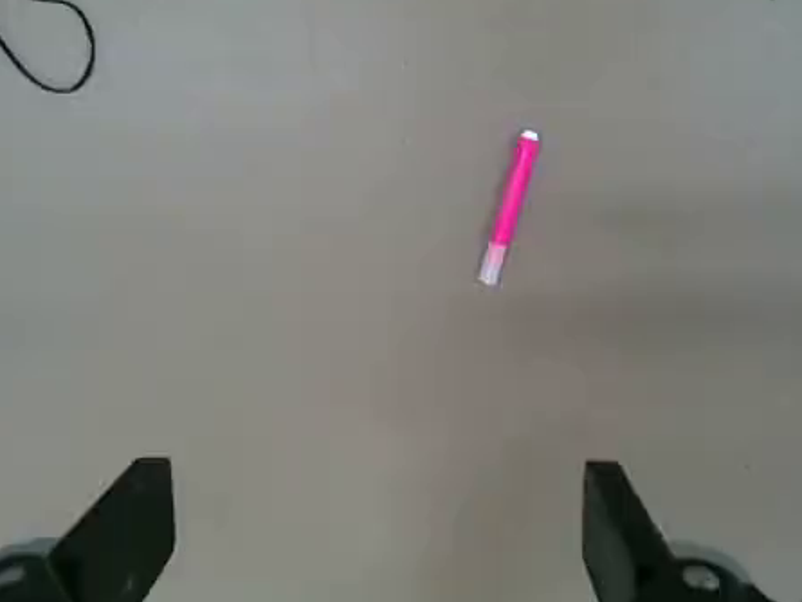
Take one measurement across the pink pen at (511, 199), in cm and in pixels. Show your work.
Actual size ~ 13.3 cm
Endpoints: (487, 283), (532, 130)
Size in the image = sqrt((532 - 487)**2 + (283 - 130)**2) = 159 px
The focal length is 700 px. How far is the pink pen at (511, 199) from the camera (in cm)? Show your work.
Depth = focal length * actual size / size in the image = 700 * 13.3 / 159 = 58.6 cm
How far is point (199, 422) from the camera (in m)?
0.64
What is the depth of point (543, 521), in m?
0.64
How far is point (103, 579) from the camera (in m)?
0.11
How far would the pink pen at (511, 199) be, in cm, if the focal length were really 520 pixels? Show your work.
Depth = focal length * actual size / size in the image = 520 * 13.3 / 159 = 43.5 cm
